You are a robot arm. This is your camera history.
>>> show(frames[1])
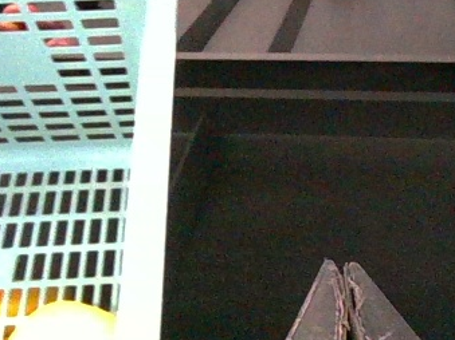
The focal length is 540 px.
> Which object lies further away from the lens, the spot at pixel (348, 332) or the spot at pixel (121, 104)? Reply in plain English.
The spot at pixel (121, 104), by depth.
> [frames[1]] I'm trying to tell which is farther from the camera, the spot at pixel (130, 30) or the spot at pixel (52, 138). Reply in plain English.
The spot at pixel (52, 138) lies farther out.
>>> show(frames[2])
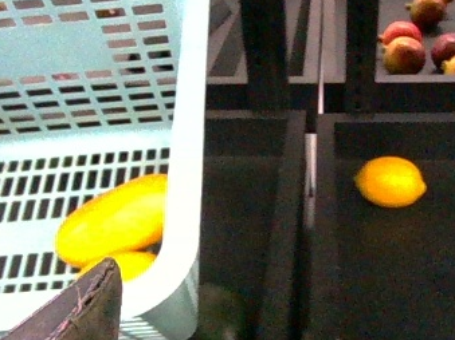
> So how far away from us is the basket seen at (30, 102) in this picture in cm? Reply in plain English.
52.4 centimetres.
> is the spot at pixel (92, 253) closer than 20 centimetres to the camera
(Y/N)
N
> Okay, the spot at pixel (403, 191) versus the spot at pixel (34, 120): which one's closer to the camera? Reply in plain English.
Going with the spot at pixel (34, 120).
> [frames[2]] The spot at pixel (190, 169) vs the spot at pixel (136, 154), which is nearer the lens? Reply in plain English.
The spot at pixel (190, 169) is the nearer one.
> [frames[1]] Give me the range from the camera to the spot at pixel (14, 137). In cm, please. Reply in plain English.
I'd say 45.8 centimetres.
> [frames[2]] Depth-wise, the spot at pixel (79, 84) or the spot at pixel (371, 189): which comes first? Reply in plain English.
The spot at pixel (79, 84) is closer.
